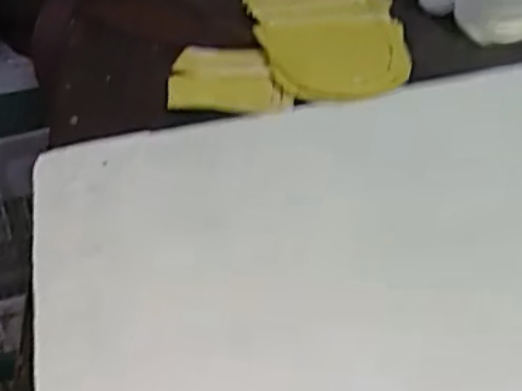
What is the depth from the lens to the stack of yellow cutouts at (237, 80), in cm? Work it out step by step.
Edge pixels: (167, 93), (293, 99)
True size across the line of sight ≈ 8.6 cm
Size in pixels = √((293 − 167)² + (99 − 93)²) = 126 px
Focal length ≈ 790 px
Distance = focal length × true size ÷ size in pixels = 790 × 8.6 ÷ 126 = 53.9 cm
